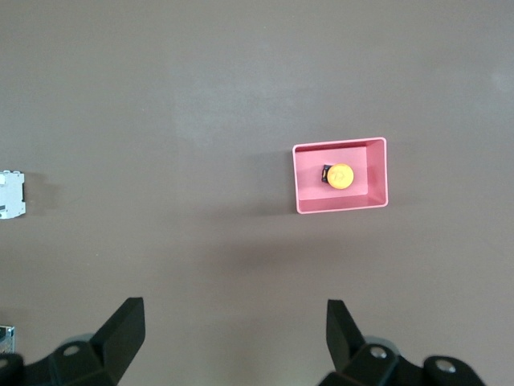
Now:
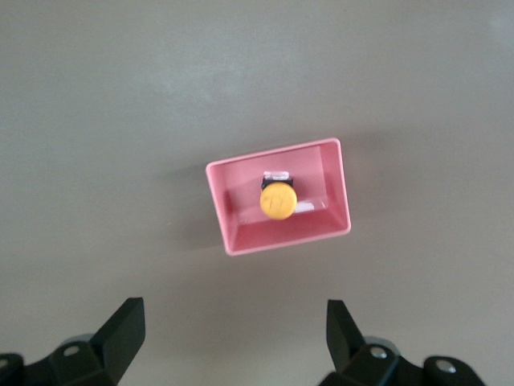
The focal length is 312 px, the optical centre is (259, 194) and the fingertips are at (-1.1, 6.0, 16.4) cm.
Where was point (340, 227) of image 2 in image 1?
[379, 203]
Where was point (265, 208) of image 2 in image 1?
[331, 180]
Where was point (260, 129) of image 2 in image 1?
[326, 130]
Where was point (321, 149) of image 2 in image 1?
[367, 149]
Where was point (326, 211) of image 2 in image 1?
[367, 195]
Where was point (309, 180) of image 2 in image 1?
[356, 171]
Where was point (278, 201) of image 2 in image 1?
[340, 175]
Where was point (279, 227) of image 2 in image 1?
[335, 199]
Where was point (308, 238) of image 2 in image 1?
[357, 207]
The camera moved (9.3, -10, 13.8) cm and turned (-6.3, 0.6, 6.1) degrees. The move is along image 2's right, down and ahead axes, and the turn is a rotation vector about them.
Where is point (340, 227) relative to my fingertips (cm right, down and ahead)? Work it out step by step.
In image 1: (379, 203)
Lens distortion: small
Corrected for the turn = (379, 203) rotated by (6.3, -0.6, -6.1) degrees = (374, 156)
Disparity in y = 156 - 227 = -71 px
Pixels from centre = 156 - 194 = -38 px
Depth = (focal length * move down - pixels from centre * move ahead) / disparity = (312 * (-10) - (-38) * 13.8) / (-71) = (-3120 - (-524.4)) / (-71) = -2595.6 / (-71) = 36.6 cm
Right of the camera = (x - centre x) * depth / focal length = (340 - 259) * 36.6 / 312 = 9.5 cm
Down from the camera = (y - centre y) * depth / focal length = (227 - 194) * 36.6 / 312 = 3.9 cm
From the fingertips = (right, down, depth) - fingertips = (9.5, 3.9, 36.6) - (-1.1, 6.0, 16.4) = (10.6, -2.1, 20.2) cm
Between the fingers? no
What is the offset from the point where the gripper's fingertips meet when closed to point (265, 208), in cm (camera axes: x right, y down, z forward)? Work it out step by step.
In image 1: (331, 180)
Lens distortion: small
Corrected for the turn = (331, 180) rotated by (6.3, -0.6, -6.1) degrees = (325, 138)
Disparity in y = 138 - 208 = -70 px
Pixels from centre = 138 - 194 = -56 px
Depth = (focal length * move down - pixels from centre * move ahead) / disparity = (312 * (-10) - (-56) * 13.8) / (-70) = (-3120 - (-772.8)) / (-70) = -2347.2 / (-70) = 33.5 cm
Right of the camera = (x - centre x) * depth / focal length = (265 - 259) * 33.5 / 312 = 0.6 cm
Down from the camera = (y - centre y) * depth / focal length = (208 - 194) * 33.5 / 312 = 1.5 cm
From the fingertips = (right, down, depth) - fingertips = (0.6, 1.5, 33.5) - (-1.1, 6.0, 16.4) = (1.7, -4.5, 17.1) cm
Between the fingers? no
